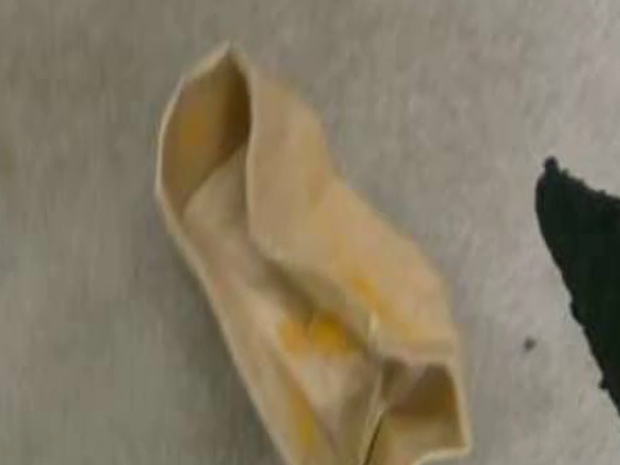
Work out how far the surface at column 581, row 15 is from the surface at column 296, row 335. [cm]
Roughly 22.5 cm.
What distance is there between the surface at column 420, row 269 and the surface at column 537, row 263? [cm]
Roughly 6.6 cm.
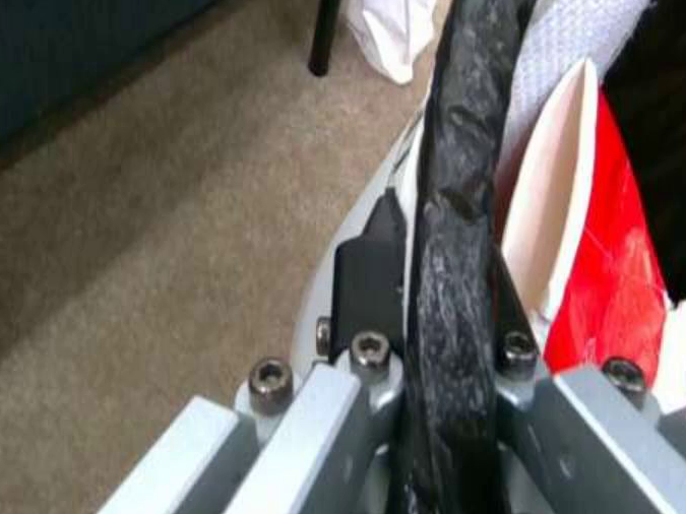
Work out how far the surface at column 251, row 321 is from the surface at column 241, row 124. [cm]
Roughly 18.1 cm.
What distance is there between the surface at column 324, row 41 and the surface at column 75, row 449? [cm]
Roughly 40.4 cm.
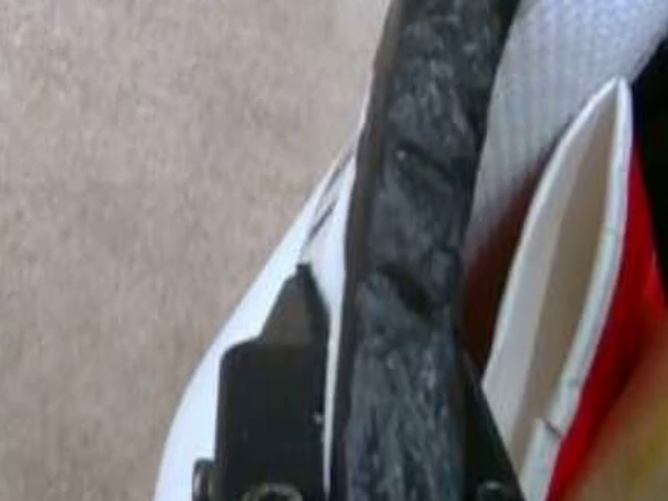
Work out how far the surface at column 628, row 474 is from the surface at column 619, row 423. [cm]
Roughly 1.1 cm.
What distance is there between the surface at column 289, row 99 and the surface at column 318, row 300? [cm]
Roughly 53.9 cm.
